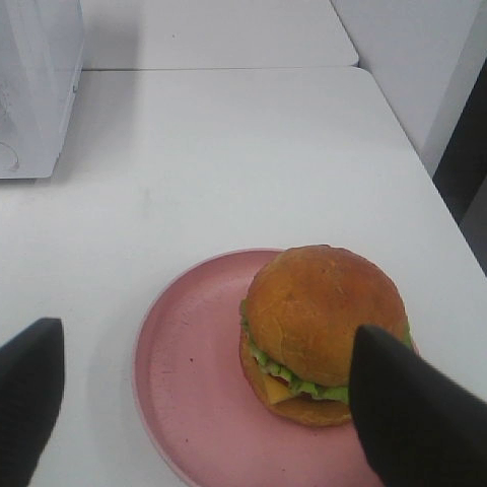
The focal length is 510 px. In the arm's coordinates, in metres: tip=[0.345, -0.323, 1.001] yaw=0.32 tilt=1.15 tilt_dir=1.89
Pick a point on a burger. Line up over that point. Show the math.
Burger: pixel (324, 329)
Where the gripper would land: below the image
Offset right in the image ≈ 0.071 m
Offset up in the image ≈ 0.105 m
Image right, in the arm's axes = (cos(yaw), sin(yaw)) = (cos(0.32), sin(0.32)) = (0.949, 0.315)
Image up, in the arm's axes = (-sin(yaw), cos(yaw)) = (-0.315, 0.949)
Move = offset right × image right + offset up × image up = 0.071 × (0.949, 0.315) + 0.105 × (-0.315, 0.949) = (0.034, 0.122) m
Target = tip + move = (0.345, -0.323) + (0.034, 0.122) = (0.379, -0.201) m
Distance to move = √(0.034² + 0.122²) = 0.127 m
Lined up before the move (within 0.02 m)? 0.127 ≥ 0.02, so no
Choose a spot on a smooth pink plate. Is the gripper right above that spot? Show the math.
Smooth pink plate: pixel (194, 407)
Where the gripper would land: below the image
Offset right in the image ≈ -0.006 m
Offset up in the image ≈ 0.100 m
Image right, in the arm's axes = (cos(yaw), sin(yaw)) = (cos(0.32), sin(0.32)) = (0.949, 0.315)
Image up, in the arm's axes = (-sin(yaw), cos(yaw)) = (-0.315, 0.949)
Move = offset right × image right + offset up × image up = -0.006 × (0.949, 0.315) + 0.100 × (-0.315, 0.949) = (-0.037, 0.093) m
Target = tip + move = (0.345, -0.323) + (-0.037, 0.093) = (0.308, -0.230) m
Distance to move = √((-0.037)² + 0.093²) = 0.100 m
Lined up (within 0.02 m)? 0.100 ≥ 0.02, so no
